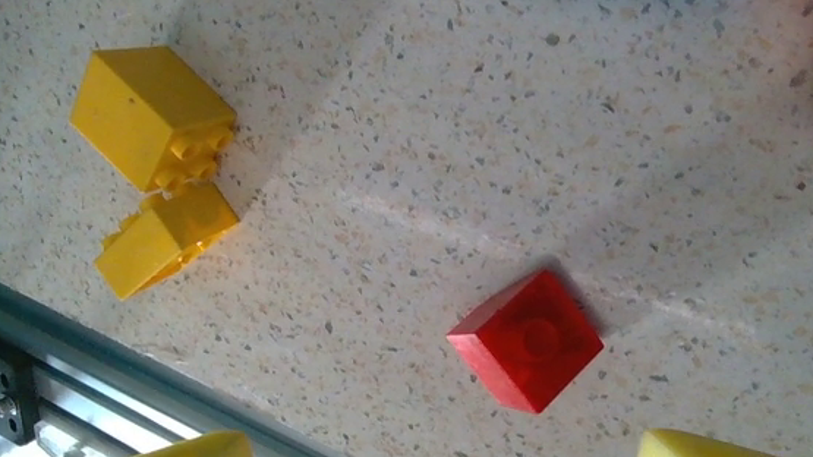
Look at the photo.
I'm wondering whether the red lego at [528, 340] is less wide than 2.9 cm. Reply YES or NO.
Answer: NO.
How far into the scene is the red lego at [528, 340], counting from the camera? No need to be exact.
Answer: The camera is 18 cm from the red lego at [528, 340].
